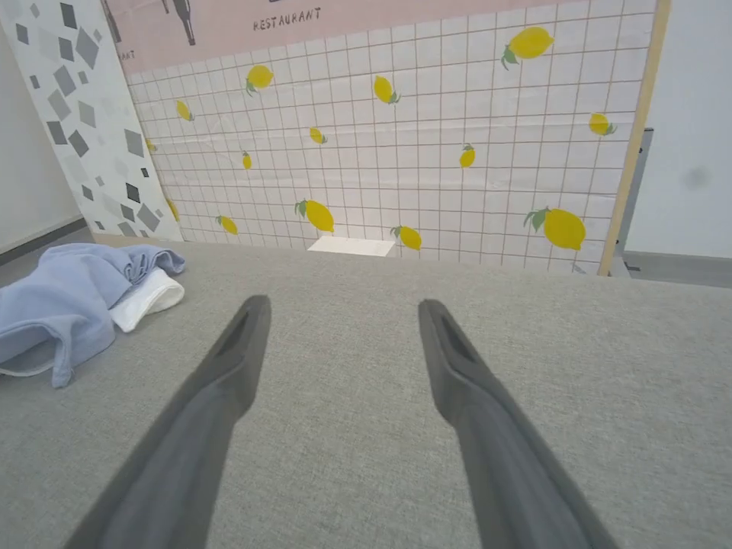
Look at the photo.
Find the distance between the garment near (49, 309) and the camera.
=> It's roughly 11.3 inches from the lens.
distance from camera to point (39, 54)?
=> Approximately 39.9 inches.
Please estimate how far point (508, 41) lies from the garment near (49, 309).
=> Just about 29.2 inches.
how far apart point (386, 235) and point (343, 273)
=> That's roughly 21.0 inches.
